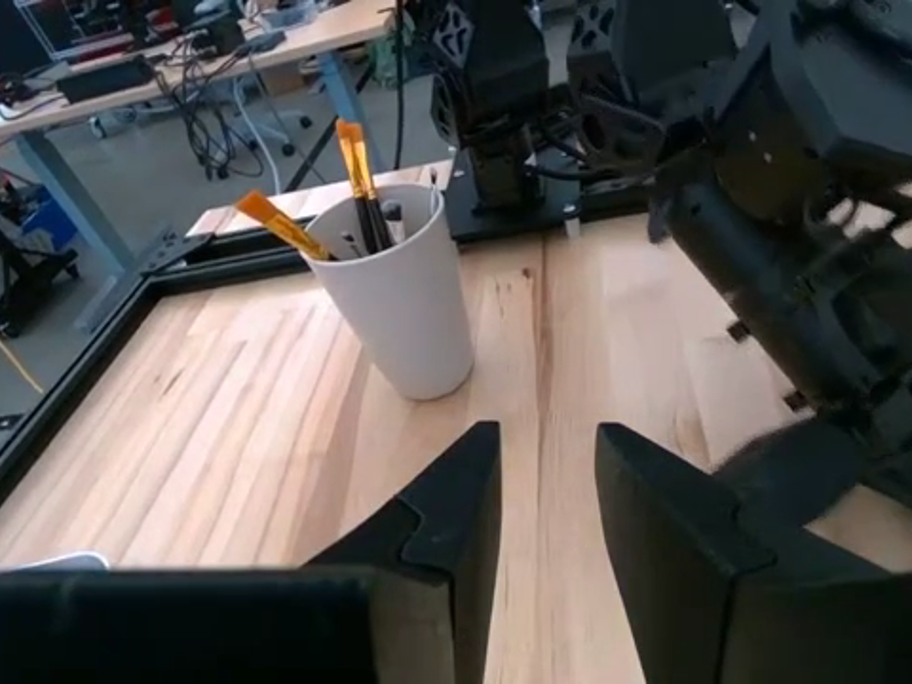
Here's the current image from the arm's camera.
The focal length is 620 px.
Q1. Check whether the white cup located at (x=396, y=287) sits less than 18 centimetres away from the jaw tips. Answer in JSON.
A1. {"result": false}

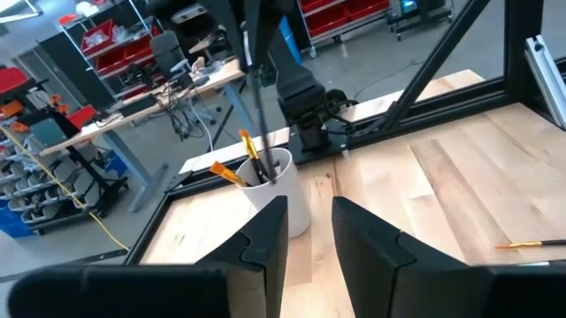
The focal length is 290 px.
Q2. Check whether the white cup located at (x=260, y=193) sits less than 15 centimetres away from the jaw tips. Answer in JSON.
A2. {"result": false}

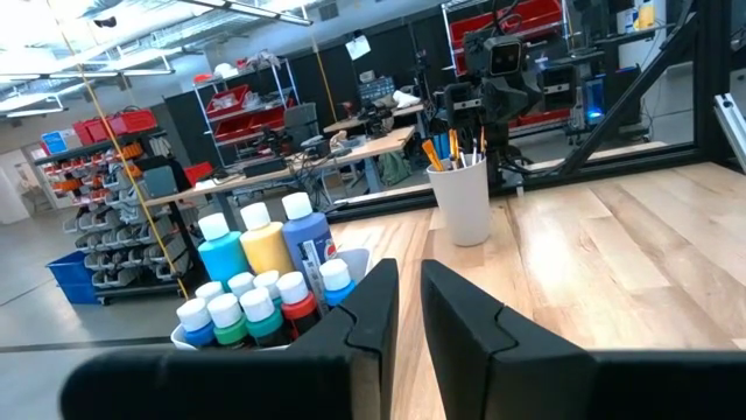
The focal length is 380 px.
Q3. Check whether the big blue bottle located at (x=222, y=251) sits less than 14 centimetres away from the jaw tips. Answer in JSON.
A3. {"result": false}

